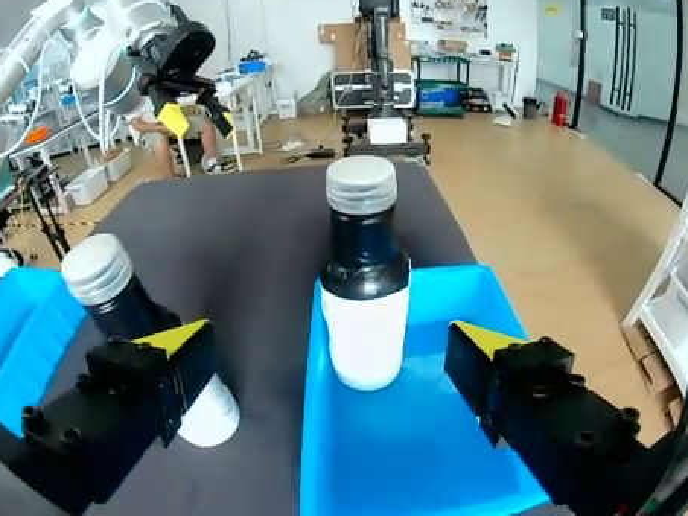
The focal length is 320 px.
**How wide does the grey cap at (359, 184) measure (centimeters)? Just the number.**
3.9

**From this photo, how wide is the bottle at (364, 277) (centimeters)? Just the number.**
5.5

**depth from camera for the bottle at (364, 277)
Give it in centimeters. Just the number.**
19.3

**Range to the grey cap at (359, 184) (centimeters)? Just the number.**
17.0

